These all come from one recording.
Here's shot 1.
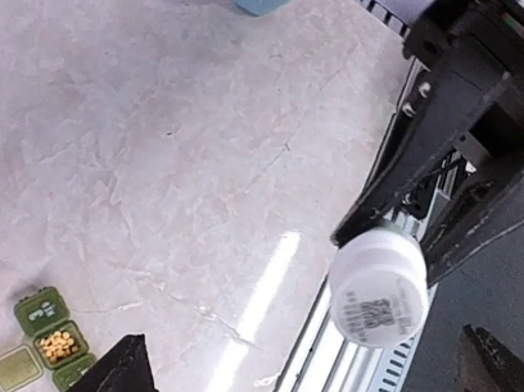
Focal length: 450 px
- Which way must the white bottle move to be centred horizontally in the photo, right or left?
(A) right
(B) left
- B
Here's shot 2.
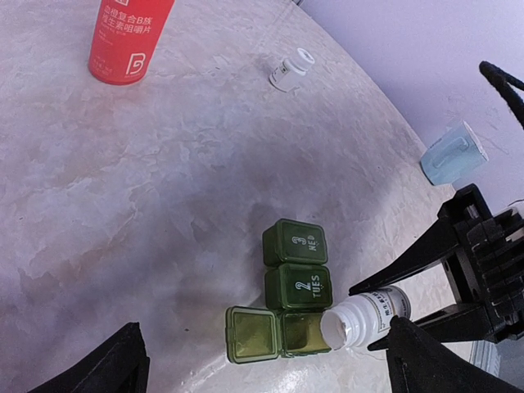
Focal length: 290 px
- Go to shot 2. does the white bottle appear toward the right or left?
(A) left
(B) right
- B
